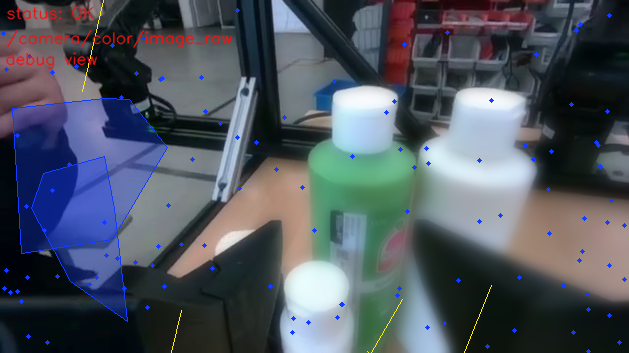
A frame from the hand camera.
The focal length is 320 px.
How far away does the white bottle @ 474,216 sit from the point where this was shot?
The white bottle @ 474,216 has a depth from the camera of 138 mm.
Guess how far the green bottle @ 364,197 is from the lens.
As far as I can tell, the green bottle @ 364,197 is 135 mm from the camera.
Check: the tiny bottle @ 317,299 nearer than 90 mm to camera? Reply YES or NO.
NO
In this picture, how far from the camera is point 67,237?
The image puts point 67,237 at a depth of 568 mm.
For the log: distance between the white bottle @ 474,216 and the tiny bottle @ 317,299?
The distance of the white bottle @ 474,216 from the tiny bottle @ 317,299 is about 76 mm.
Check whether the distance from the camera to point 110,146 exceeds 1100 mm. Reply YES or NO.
YES
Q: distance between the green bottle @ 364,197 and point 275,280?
The green bottle @ 364,197 and point 275,280 are 57 mm apart.
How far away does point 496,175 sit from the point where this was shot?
Looking through the camera, point 496,175 is about 131 mm away.
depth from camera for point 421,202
Along the camera's viewing axis, point 421,202 is 151 mm out.
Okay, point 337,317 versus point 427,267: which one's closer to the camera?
Point 337,317 and point 427,267 differ in depth, and the closer of them is point 427,267.
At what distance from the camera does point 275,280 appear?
The estimated depth of point 275,280 from the camera is 93 mm.
